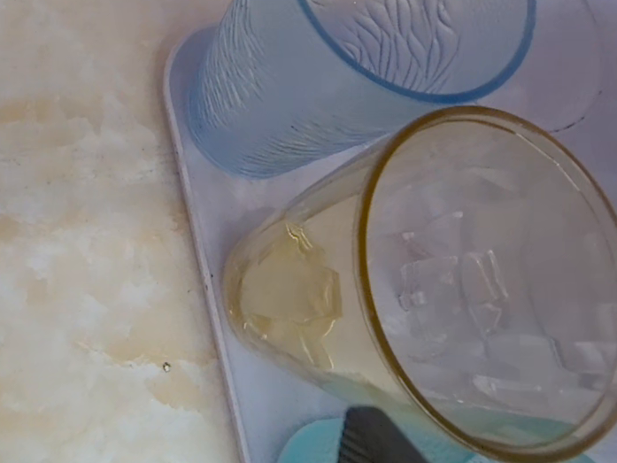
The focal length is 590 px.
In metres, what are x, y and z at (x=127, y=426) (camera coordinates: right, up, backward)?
(-0.079, -0.077, -0.261)

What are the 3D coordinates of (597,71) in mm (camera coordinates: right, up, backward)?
(170, 96, -411)

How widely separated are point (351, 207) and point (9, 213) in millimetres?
165

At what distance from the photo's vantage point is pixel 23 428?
0.241 metres

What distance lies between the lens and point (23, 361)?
0.243 metres

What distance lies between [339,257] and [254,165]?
0.110 metres

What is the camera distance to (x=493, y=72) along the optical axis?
191 mm

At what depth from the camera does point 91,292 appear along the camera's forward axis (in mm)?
259

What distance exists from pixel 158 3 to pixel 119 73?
4.5cm

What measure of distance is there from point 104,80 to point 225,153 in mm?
71

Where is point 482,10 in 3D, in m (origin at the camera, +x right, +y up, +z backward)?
(0.056, 0.070, -0.209)

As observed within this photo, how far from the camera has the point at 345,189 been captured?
172mm

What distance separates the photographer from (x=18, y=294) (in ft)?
0.803

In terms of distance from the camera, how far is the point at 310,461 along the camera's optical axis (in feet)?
0.893

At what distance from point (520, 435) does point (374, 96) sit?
0.284 feet

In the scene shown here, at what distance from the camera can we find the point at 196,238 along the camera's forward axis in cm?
27.8

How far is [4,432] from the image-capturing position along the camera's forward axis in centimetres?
23.8
